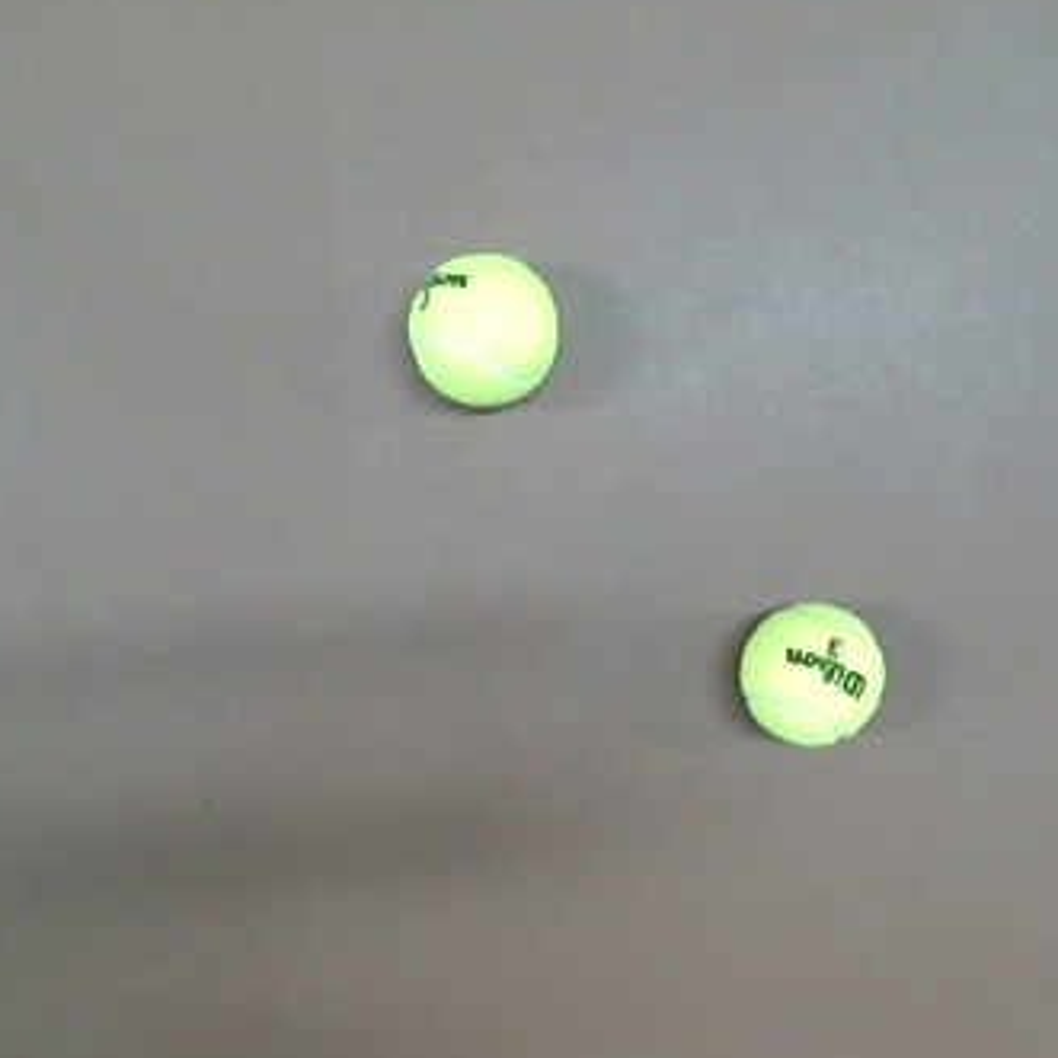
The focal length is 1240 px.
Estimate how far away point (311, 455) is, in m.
0.608
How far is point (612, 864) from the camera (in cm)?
64.8
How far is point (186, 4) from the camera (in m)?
0.569
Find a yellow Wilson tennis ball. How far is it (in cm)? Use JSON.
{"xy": [484, 318], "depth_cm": 53.8}
